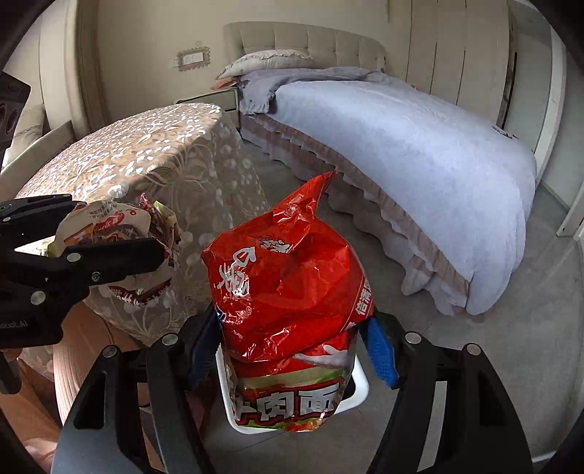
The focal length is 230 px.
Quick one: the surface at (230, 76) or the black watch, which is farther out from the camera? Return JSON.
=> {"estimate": null}
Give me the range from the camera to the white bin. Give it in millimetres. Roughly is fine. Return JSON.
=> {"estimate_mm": 266}
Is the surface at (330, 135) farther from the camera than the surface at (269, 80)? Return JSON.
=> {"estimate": false}
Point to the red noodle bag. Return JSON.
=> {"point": [292, 288]}
